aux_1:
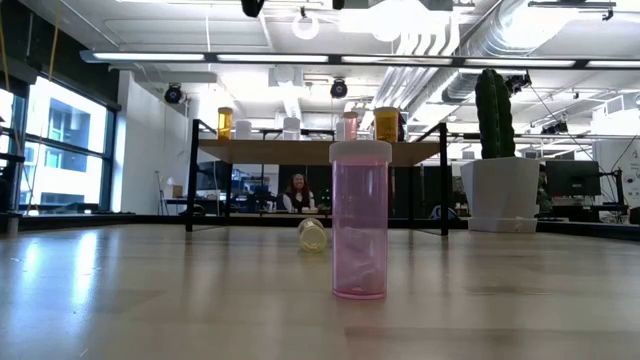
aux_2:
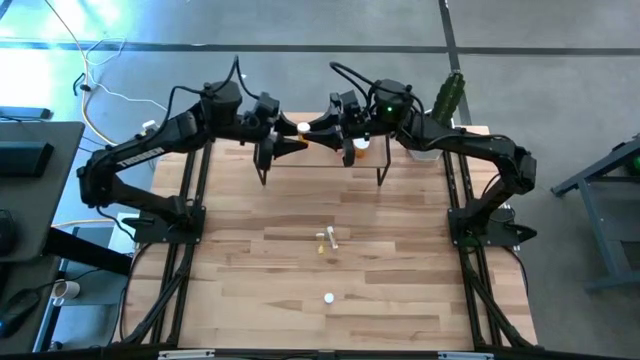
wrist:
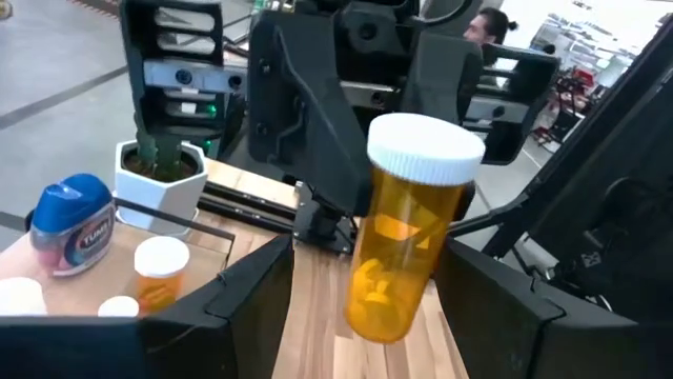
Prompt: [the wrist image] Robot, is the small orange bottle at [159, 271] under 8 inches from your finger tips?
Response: no

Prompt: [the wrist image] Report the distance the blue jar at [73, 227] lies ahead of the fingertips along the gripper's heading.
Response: 6.9 inches

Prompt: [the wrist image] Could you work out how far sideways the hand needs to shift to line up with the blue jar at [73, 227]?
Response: 9.7 inches left

